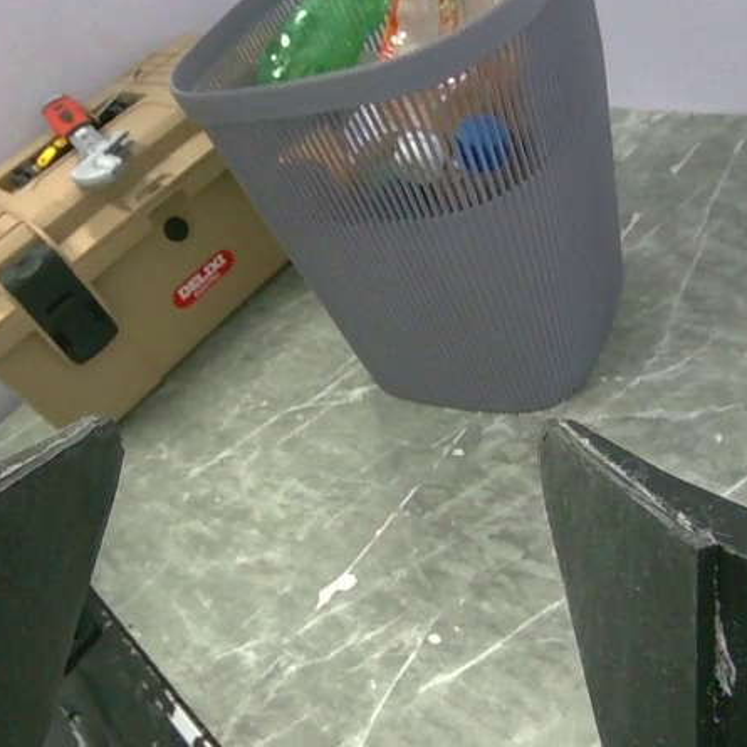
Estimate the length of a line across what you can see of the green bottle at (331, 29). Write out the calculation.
Physical span ≈ 5.6 cm
Edges: (296, 8), (362, 48)
Apparent span = √((362 − 296)² + (48 − 8)²) = 77 px
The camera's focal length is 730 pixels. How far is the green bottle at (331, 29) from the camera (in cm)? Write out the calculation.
Distance = focal length × physical span ÷ apparent span = 730 × 5.6 ÷ 77 = 53.1 cm
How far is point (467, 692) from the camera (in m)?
0.425
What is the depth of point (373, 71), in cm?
34.9
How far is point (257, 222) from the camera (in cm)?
76.2
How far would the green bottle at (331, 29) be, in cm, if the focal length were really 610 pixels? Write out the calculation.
Distance = focal length × physical span ÷ apparent span = 610 × 5.6 ÷ 77 = 44.4 cm
